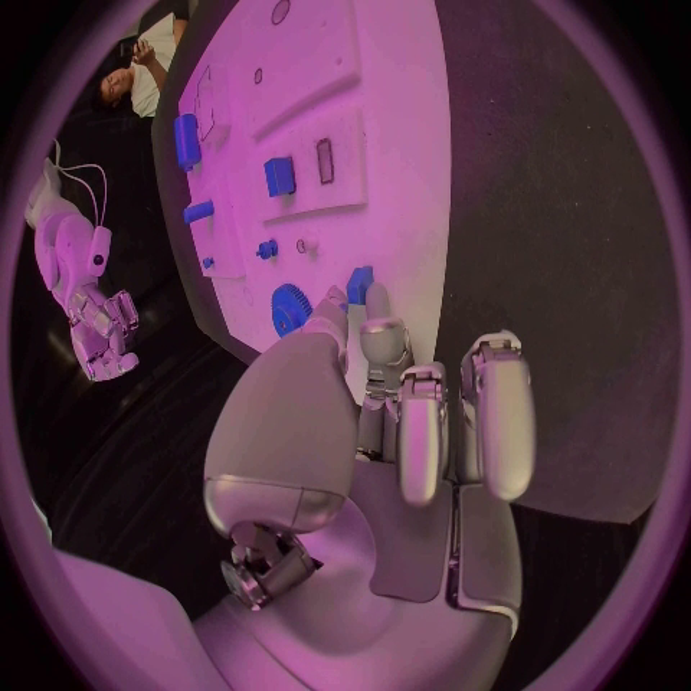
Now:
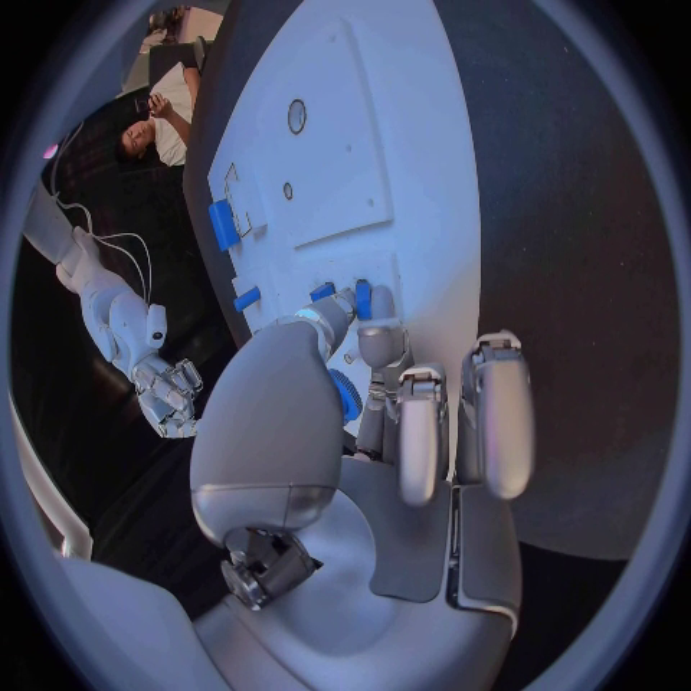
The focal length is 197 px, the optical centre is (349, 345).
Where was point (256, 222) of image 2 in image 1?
[220, 118]
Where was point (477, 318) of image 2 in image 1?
[450, 170]
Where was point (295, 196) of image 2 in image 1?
[265, 79]
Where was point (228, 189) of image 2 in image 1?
[197, 96]
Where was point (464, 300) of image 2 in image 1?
[435, 149]
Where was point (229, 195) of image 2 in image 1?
[198, 102]
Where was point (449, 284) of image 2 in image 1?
[419, 133]
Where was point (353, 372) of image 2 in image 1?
[305, 277]
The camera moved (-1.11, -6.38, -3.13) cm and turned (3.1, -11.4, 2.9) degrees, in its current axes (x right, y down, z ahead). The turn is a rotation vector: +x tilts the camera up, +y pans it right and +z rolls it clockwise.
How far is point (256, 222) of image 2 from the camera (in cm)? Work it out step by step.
In image 1: (220, 118)
Lens distortion: too large to triangulate
Depth ≈ 19.0 cm
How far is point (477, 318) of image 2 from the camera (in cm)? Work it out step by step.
In image 1: (450, 170)
Lens distortion: too large to triangulate
Depth ≈ 10.7 cm
